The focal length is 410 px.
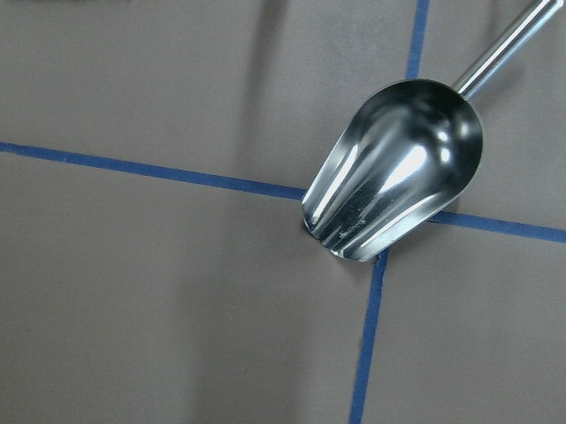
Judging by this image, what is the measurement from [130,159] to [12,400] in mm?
231

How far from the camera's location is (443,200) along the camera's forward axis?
30.1 centimetres

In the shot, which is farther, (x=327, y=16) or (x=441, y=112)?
(x=327, y=16)

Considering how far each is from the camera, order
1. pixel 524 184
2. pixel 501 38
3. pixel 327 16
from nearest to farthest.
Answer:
1. pixel 501 38
2. pixel 524 184
3. pixel 327 16

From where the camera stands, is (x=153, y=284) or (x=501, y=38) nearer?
(x=501, y=38)

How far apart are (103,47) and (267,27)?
0.501 feet

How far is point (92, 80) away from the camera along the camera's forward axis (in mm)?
373

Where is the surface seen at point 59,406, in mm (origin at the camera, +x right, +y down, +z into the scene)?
(-190, 167, 345)

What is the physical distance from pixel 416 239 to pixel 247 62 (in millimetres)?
210

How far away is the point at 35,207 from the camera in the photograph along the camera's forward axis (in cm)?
36.6

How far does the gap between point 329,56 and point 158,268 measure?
234mm

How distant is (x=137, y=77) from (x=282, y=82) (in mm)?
132

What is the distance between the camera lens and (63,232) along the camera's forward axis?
361mm

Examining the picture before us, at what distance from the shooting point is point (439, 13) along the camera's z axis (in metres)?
0.348

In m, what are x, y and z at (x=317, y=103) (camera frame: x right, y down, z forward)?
(0.029, -0.092, 0.351)

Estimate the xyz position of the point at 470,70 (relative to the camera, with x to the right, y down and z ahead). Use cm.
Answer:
(13.5, -10.2, 29.7)

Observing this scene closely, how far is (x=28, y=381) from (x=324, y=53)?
381 mm

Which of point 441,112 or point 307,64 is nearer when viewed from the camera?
point 441,112

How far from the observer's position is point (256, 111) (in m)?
0.355

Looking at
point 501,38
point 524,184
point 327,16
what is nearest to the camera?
point 501,38

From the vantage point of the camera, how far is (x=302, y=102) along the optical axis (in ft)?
1.155

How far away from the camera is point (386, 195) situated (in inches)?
12.49

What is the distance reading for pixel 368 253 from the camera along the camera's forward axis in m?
0.319
